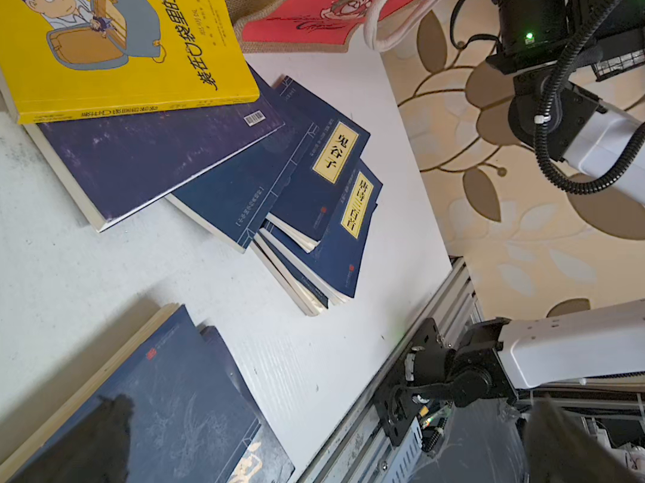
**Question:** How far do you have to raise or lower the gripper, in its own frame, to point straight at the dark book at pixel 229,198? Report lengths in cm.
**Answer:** down by 8.0

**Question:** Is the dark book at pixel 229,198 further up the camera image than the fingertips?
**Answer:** yes

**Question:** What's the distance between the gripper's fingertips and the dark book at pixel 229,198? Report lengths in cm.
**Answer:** 29.1

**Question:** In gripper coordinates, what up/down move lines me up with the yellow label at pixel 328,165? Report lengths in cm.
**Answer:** down by 9.2

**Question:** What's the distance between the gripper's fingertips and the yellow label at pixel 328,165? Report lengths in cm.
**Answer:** 37.5

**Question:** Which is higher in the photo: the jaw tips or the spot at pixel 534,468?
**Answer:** the jaw tips

